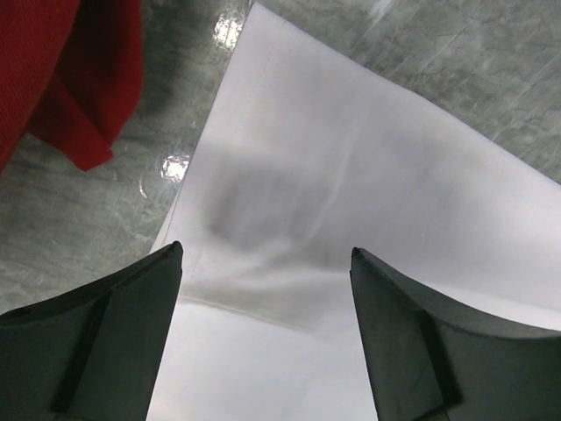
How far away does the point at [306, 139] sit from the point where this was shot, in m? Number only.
0.16
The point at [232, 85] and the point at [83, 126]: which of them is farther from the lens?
point at [232, 85]
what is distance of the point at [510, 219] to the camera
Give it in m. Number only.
0.17
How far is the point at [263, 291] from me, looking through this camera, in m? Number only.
0.20
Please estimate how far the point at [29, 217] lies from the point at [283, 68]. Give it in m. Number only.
0.15
